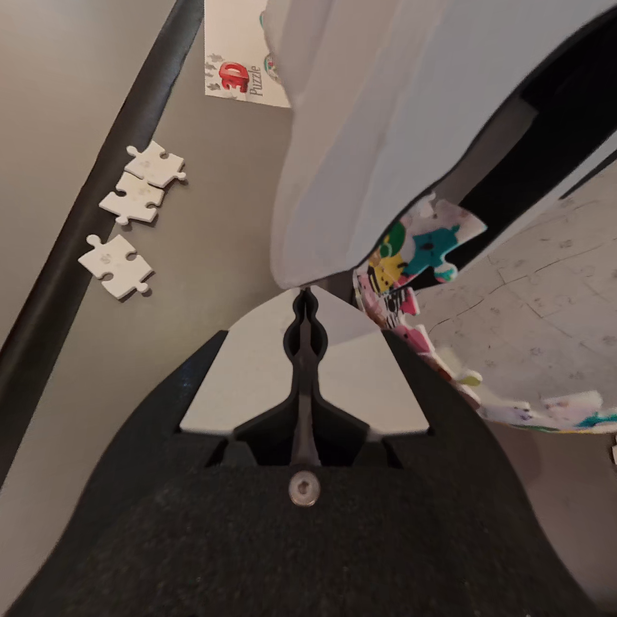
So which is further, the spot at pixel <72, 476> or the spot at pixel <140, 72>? The spot at pixel <140, 72>.
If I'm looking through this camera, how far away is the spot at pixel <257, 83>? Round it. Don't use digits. Eight inches.
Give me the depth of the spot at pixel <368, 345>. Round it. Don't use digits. Three inches.
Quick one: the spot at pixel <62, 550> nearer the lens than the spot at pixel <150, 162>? Yes.
